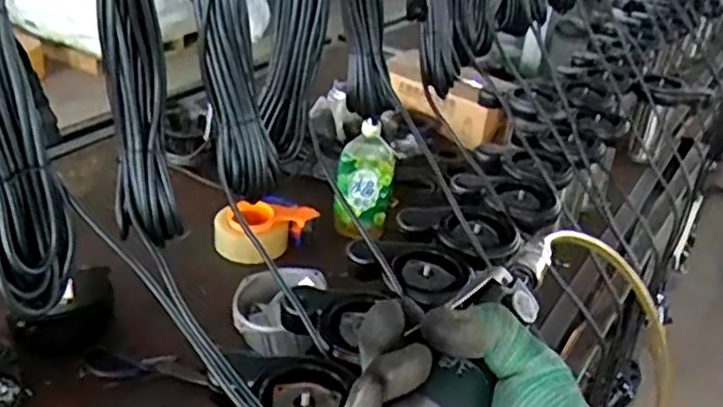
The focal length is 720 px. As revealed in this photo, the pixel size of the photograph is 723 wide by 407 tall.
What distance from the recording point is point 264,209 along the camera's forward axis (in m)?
1.161

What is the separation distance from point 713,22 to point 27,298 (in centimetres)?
186.3

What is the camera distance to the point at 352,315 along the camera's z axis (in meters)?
0.799

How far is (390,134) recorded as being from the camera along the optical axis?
1429mm

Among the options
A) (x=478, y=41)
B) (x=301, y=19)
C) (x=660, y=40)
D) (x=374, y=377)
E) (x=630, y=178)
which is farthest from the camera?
(x=660, y=40)

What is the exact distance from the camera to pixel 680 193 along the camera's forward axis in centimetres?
147.9

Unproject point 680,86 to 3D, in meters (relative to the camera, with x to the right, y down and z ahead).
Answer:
(0.676, -0.249, 1.519)

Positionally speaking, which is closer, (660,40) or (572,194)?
(572,194)

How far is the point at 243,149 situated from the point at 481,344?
450 mm

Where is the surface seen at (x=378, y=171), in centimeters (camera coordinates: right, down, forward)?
(2.7, -5.2, 116.2)

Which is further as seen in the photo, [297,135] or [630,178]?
[630,178]

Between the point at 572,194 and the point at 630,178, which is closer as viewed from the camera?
the point at 572,194

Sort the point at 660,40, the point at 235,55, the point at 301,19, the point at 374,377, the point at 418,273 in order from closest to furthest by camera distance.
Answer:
the point at 374,377 < the point at 235,55 < the point at 301,19 < the point at 418,273 < the point at 660,40

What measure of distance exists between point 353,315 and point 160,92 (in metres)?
0.329

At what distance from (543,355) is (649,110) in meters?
1.202

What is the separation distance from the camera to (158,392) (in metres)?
0.902

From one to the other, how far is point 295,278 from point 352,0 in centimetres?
39.2

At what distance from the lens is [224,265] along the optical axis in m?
1.171

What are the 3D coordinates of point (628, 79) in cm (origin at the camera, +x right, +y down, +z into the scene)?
(54.7, -25.5, 146.4)

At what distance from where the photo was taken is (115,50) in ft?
1.925

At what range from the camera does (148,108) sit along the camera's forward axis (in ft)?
2.024

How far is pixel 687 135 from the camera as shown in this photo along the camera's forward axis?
1629 mm

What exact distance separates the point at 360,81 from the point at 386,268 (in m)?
0.232
